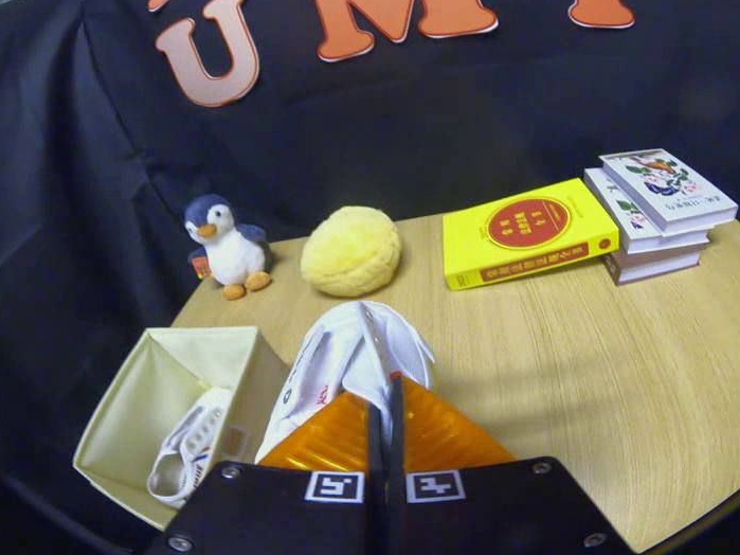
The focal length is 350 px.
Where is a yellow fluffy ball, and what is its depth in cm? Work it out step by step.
Location: (353, 249)
Edge pixels: (310, 237), (396, 266)
Size in the image = √((396 - 310)² + (266 - 237)²) = 91 px
Physical size ≈ 14.2 cm
Depth = focal length × physical size / size in the image = 350 × 14.2 / 91 = 54.6 cm
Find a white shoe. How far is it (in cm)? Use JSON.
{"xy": [206, 408], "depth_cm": 35.5}
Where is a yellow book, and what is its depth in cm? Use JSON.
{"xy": [545, 228], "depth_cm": 47.8}
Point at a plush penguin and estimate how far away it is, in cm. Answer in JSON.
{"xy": [234, 249], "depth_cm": 61.2}
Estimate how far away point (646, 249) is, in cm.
37.5
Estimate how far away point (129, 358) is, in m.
0.308
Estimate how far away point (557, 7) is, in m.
0.447
